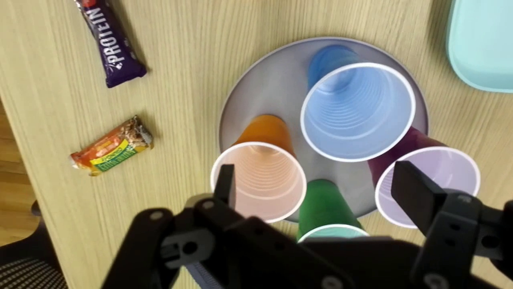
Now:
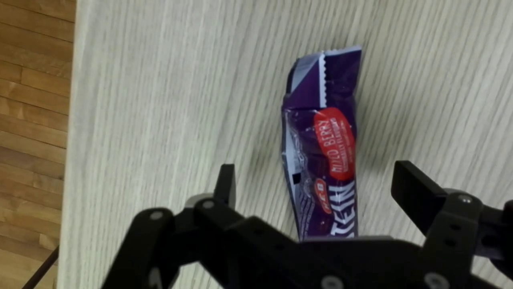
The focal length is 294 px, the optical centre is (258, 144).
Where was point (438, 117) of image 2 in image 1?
out of view
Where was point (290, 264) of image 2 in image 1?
on the gripper
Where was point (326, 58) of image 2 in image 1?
out of view
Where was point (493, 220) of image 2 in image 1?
on the gripper
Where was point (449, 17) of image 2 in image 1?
out of view
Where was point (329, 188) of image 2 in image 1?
out of view
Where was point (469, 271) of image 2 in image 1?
on the gripper
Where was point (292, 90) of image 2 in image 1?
out of view
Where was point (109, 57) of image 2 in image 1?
out of view
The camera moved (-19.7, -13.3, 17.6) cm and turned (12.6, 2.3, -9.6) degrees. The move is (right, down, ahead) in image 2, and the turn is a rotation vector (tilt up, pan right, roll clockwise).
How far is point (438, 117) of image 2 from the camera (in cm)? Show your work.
Match in image 1: out of view, so can't triangulate
Estimated depth ≈ 16.9 cm
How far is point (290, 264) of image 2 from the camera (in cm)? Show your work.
Match in image 1: it moves with the camera, so can't triangulate
Estimated depth ≈ 7.7 cm
